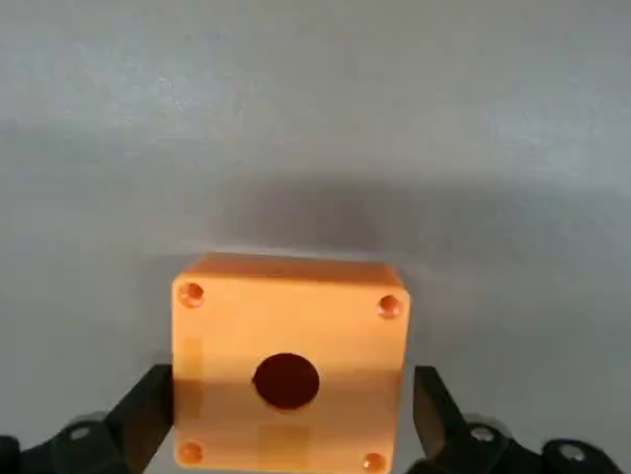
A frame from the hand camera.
please estimate depth for the surface at (178, 32)
Give it in inches. A rough figure will do. Just the number.
6
please estimate depth for the orange box @ (287, 425)
Give it in inches. A rough figure will do. Just the number.
5
please estimate depth for the surface at (253, 273)
Give it in inches. A rough figure will do. Just the number.
5
please estimate depth for the surface at (373, 413)
Give it in inches. A rough figure will do. Just the number.
5
please estimate depth for the surface at (46, 428)
Give it in inches. A rough figure will do. Just the number.
7
